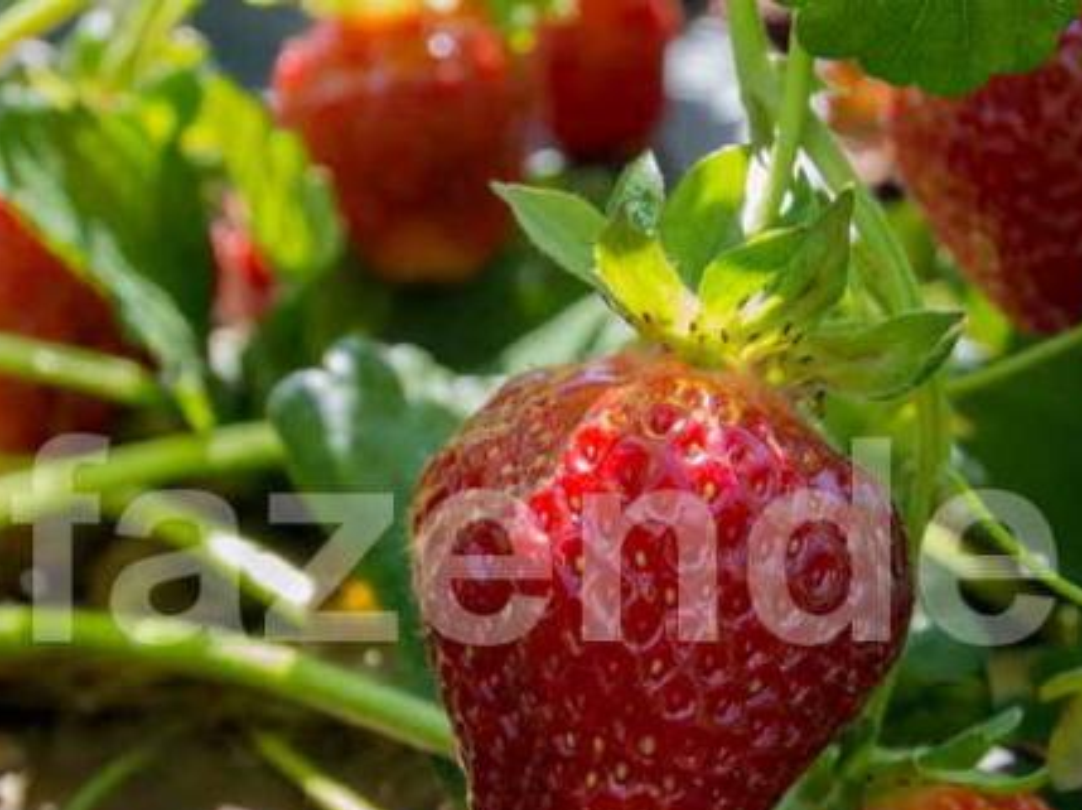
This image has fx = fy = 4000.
**Question:** Which is closest to the camera between the green calyx located at (737, 278) and the large green leaf located at (114, 210)?
**Answer:** the green calyx

**Question:** what's the real distance the strawberry stem located at (203, 664) to the large green leaf located at (114, 210)
Answer in centimeters.
**Answer:** 7.6cm

**Question:** What would a ruler say the green calyx located at (737, 278) is, lengthwise? Answer in centimeters.
**Answer:** 3.4cm

